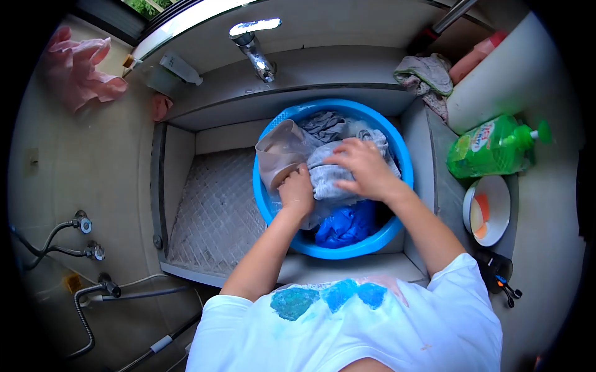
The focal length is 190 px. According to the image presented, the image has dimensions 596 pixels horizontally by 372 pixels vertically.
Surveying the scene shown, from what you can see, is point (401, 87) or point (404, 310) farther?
point (401, 87)

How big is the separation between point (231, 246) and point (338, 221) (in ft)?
0.912

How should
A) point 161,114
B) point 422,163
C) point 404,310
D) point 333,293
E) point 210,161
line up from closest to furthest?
point 404,310
point 333,293
point 422,163
point 161,114
point 210,161

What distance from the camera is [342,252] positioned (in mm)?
411

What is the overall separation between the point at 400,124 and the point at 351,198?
1.074ft

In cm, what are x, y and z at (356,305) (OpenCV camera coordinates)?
(7.5, 15.4, 20.2)

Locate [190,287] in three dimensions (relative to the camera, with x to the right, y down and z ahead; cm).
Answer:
(-42.0, 38.7, 57.6)

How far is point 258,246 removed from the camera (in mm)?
336

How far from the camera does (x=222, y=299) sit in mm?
242

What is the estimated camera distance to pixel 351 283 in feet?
0.932

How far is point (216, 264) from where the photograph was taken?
1.445 ft

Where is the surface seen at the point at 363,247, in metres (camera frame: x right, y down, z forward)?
(0.148, 0.138, 0.399)

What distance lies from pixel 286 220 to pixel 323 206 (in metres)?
0.111

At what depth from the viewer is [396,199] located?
28.8 cm

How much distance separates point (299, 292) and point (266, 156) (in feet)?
0.988

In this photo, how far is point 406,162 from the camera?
1.258 feet

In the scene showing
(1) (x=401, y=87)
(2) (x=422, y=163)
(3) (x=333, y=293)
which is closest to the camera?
(3) (x=333, y=293)

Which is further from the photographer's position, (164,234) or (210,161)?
(210,161)

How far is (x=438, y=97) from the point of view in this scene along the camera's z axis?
31.3cm

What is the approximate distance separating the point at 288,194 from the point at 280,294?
0.223 metres

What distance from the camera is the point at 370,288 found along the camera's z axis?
23.5 cm

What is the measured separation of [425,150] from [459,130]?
0.105m

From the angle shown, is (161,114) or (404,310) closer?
(404,310)
